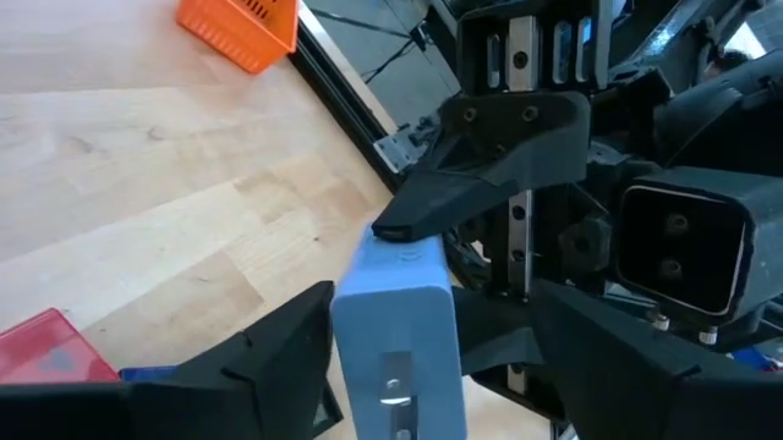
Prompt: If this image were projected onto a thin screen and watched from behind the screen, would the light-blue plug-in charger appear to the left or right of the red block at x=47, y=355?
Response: left

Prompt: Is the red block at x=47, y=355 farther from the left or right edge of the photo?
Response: right

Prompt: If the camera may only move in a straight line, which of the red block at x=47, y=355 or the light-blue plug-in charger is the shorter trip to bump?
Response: the light-blue plug-in charger

